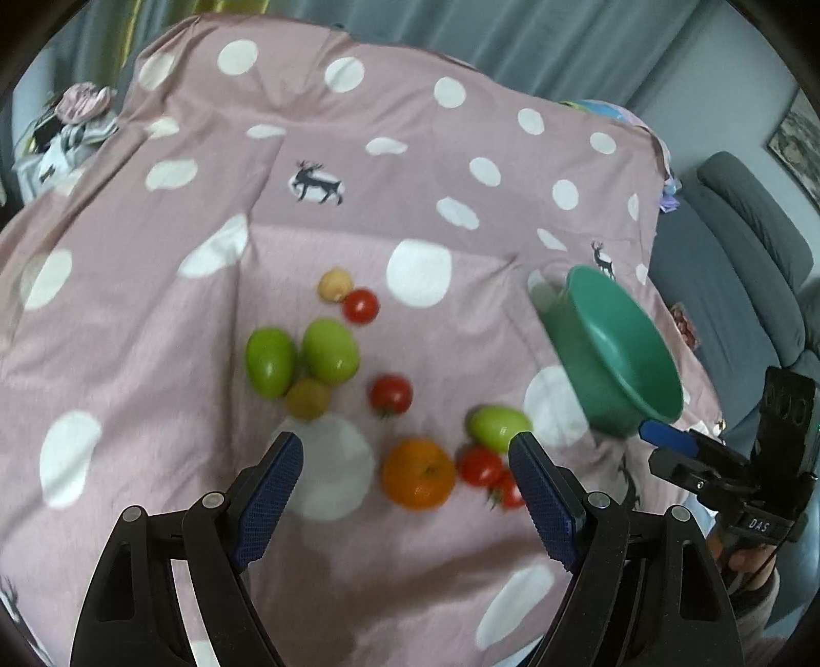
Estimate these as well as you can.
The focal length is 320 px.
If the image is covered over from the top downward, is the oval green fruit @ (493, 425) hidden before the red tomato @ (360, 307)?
no
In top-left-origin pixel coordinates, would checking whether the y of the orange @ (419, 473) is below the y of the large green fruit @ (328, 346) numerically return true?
no
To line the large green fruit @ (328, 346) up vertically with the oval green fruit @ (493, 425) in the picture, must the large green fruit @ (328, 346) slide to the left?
no
